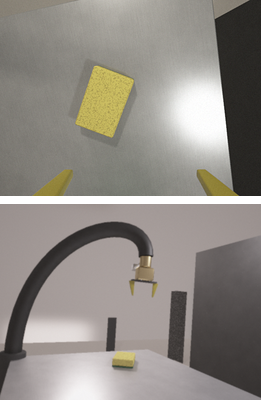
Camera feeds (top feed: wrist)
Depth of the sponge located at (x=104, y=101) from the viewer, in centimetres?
34.1
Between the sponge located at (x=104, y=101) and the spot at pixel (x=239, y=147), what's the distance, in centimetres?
93.6
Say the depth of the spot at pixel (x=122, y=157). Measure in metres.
0.392
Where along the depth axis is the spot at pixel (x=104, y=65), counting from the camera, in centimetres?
35.8
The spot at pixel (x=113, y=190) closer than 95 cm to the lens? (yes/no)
yes
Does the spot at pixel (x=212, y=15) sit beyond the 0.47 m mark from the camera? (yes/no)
no
